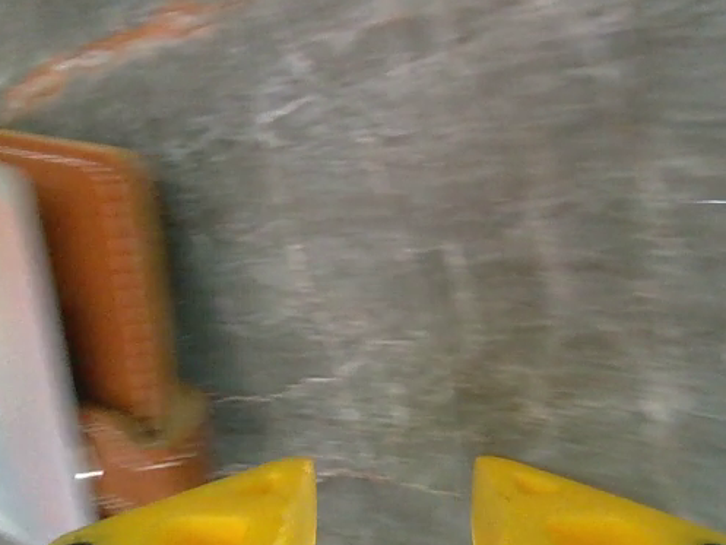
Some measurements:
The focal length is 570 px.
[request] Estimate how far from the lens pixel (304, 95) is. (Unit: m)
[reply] 0.086 m
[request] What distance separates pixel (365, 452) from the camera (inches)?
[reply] 4.0 in
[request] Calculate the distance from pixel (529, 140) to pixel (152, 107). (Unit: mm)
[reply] 64 mm
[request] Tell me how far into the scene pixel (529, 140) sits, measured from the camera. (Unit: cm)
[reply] 7.4 cm
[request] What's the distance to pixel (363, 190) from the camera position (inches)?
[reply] 3.4 in
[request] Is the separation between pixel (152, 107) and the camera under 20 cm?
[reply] yes
